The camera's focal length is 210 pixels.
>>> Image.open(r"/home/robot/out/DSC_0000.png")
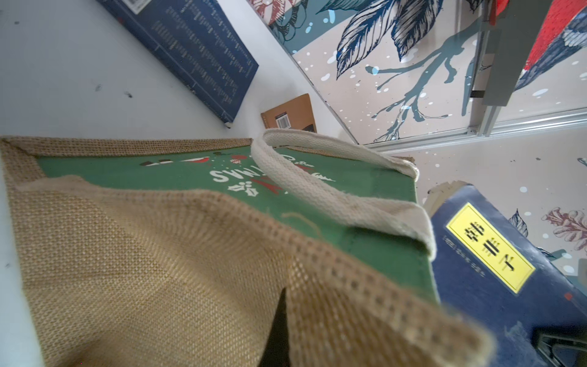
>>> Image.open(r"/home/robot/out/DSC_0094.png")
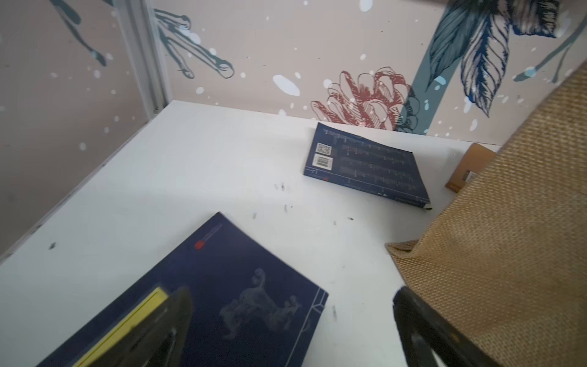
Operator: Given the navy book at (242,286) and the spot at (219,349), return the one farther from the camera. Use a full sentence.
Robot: Looking at the navy book at (242,286) and the spot at (219,349), the one further back is the navy book at (242,286).
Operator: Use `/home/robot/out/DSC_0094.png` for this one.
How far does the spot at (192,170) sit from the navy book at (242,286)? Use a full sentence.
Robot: Between the navy book at (242,286) and the spot at (192,170), the distance is 179 mm.
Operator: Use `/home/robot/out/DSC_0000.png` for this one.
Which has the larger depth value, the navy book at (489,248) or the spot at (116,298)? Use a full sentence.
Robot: Of the navy book at (489,248) and the spot at (116,298), the one farther from the camera is the navy book at (489,248).
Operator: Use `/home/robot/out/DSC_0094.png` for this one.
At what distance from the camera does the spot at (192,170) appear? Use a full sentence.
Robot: The image puts the spot at (192,170) at a depth of 288 mm.
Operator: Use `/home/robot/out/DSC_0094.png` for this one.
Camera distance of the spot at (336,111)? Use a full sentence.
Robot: Seen from the camera, the spot at (336,111) lies at a depth of 490 mm.
